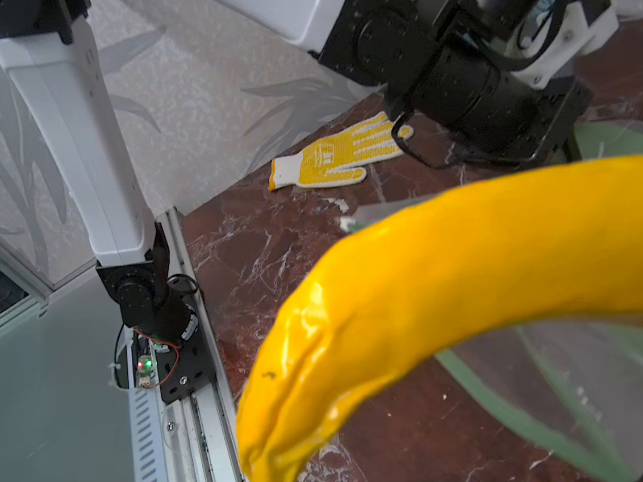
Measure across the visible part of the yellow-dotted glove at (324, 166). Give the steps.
Physical size ≈ 20.2 cm
Opposite edges: (271, 191), (392, 137)
Apparent size = √((392 − 271)² + (191 − 137)²) = 133 px
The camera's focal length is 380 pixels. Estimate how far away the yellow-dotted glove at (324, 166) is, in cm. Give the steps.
Depth = focal length × physical size / apparent size = 380 × 20.2 / 133 = 57.7 cm
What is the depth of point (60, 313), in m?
0.688
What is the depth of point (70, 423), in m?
0.508
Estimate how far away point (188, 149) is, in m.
0.707
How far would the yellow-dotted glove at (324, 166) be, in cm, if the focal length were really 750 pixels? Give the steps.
Depth = focal length × physical size / apparent size = 750 × 20.2 / 133 = 113.9 cm
